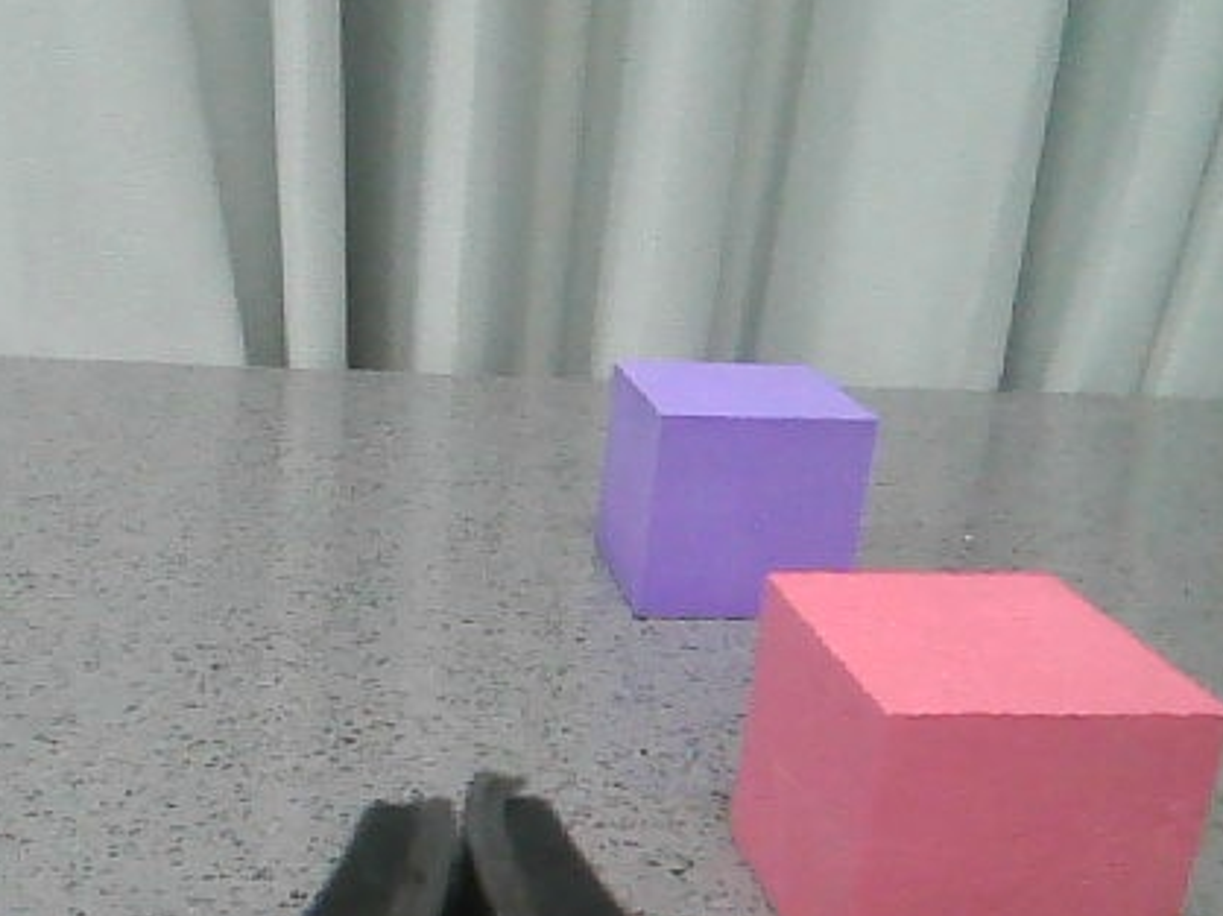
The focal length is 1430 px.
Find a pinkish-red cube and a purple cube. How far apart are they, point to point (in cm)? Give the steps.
Pinkish-red cube: pixel (972, 800), depth ≈ 23.6 cm
Purple cube: pixel (732, 481), depth ≈ 39.0 cm
Difference in the image plane ≈ 6.1 cm
Depth difference = 39.0 - 23.6 = 15.4 cm
Total distance = sqrt(difference in the image plane^2 + depth difference^2) = sqrt(6.1^2 + 15.4^2) = 16.6 cm
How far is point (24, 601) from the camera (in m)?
0.39
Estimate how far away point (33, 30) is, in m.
0.59
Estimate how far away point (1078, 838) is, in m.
0.24
